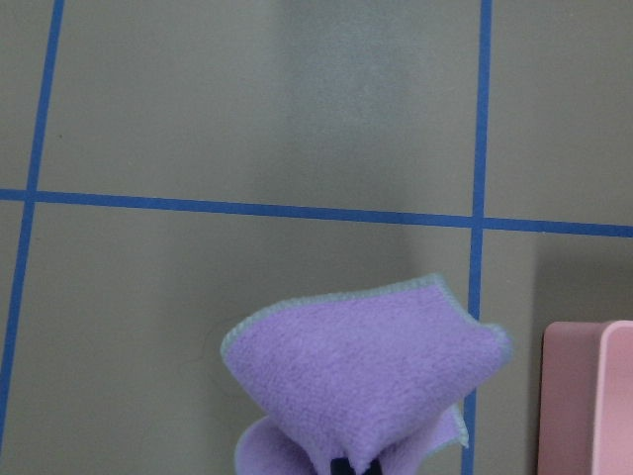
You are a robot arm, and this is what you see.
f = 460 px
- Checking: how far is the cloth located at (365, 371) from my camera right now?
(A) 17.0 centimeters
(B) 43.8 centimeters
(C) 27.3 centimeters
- (A) 17.0 centimeters
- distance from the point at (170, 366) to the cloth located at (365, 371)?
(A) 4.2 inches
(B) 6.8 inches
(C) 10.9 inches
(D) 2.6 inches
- (C) 10.9 inches
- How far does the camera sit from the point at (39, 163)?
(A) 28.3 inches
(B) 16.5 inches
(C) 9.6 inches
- (B) 16.5 inches
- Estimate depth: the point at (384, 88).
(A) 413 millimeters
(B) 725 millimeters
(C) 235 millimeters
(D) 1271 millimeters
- (A) 413 millimeters
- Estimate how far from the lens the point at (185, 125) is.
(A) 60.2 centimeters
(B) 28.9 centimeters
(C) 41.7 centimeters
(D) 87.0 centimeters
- (C) 41.7 centimeters
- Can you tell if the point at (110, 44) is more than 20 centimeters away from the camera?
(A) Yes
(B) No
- (A) Yes
